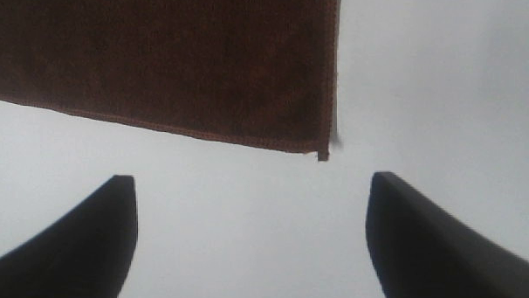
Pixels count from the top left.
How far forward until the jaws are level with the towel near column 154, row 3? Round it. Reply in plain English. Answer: Roughly 6 in ahead of the tips.
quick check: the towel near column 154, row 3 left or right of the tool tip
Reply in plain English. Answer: The answer is left.
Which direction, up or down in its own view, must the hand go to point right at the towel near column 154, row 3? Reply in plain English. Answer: Up in the wrist-cam view.
